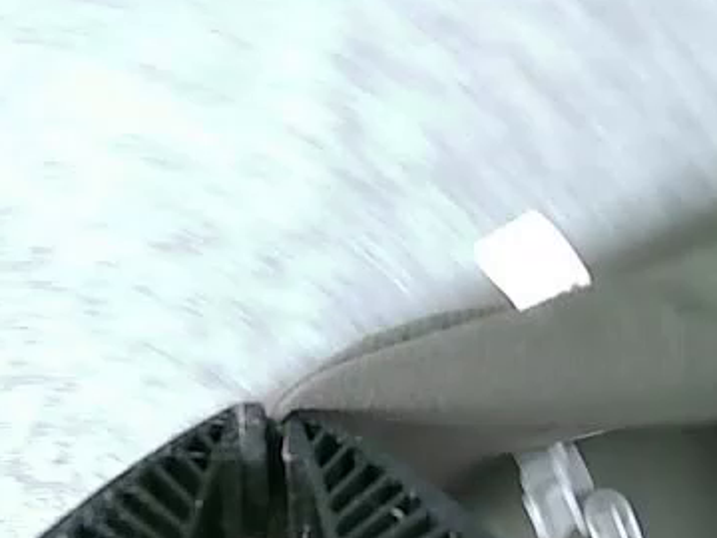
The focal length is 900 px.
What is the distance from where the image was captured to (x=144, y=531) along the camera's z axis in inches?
3.84

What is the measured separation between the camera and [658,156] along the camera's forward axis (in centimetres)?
25.4

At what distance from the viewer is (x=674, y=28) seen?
0.860ft

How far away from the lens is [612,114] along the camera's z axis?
258 millimetres

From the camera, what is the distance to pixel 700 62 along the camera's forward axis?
25.9 cm

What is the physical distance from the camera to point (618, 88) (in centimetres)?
26.0

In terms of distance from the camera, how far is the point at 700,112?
25.5 centimetres

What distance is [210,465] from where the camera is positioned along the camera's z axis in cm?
11.5

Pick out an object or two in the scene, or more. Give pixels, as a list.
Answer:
- white tag [534, 258]
